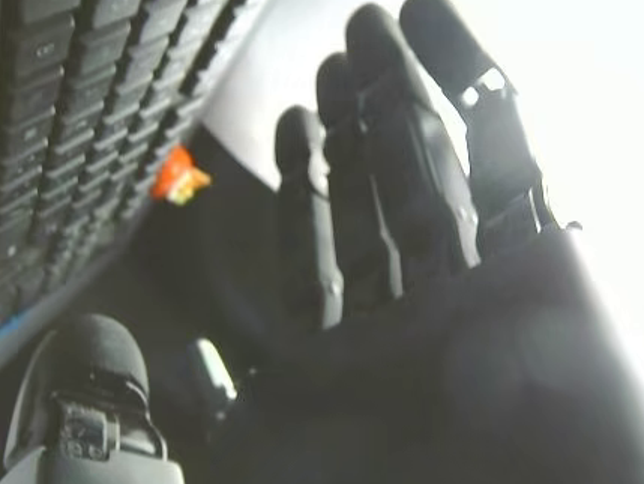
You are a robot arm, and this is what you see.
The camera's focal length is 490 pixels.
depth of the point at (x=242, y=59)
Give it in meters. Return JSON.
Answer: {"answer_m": 0.480}
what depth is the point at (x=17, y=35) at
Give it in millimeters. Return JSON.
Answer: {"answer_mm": 107}
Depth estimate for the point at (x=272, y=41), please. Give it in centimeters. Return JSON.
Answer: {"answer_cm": 45.6}
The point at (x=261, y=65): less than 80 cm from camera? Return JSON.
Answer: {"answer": true}
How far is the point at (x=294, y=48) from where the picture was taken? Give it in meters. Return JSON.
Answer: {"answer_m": 0.459}
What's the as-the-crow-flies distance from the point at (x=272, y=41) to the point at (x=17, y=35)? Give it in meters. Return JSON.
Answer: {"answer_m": 0.377}
